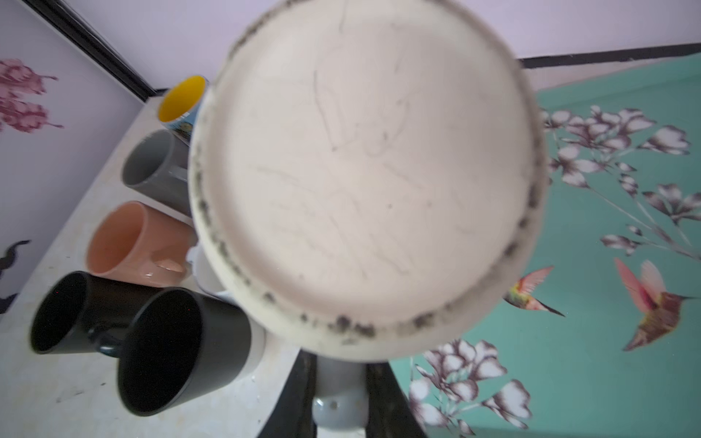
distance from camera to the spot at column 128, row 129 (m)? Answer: Its depth is about 0.588 m.
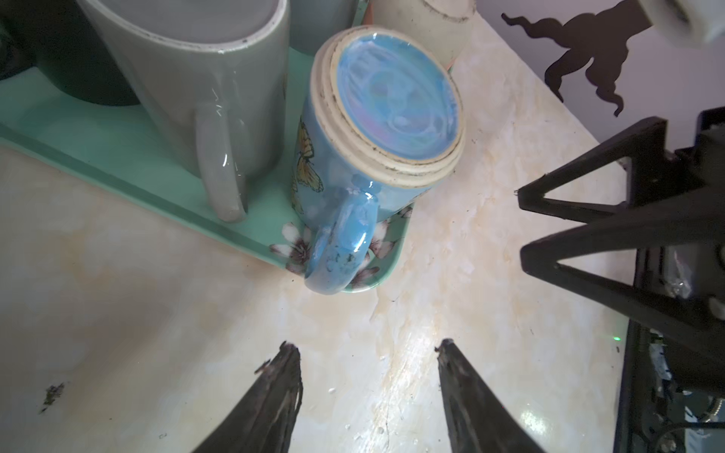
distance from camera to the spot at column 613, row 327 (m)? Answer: Its depth is about 0.304 m.
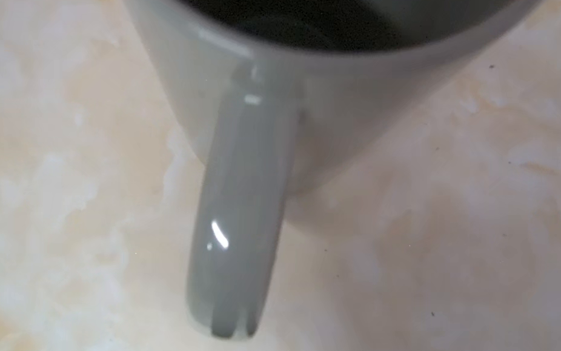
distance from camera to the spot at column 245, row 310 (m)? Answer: Its depth is about 0.066 m.
